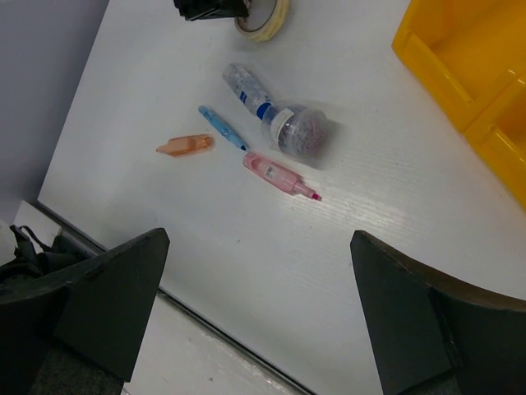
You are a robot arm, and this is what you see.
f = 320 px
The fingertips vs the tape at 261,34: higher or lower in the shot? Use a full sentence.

The fingertips are lower in the shot.

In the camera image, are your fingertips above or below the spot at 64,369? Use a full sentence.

The fingertips appear above the spot at 64,369 in the camera image.

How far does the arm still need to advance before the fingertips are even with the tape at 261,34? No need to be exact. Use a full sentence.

Along the gripper's pointing direction, the tape at 261,34 lies ahead of the fingertips by 37 cm.

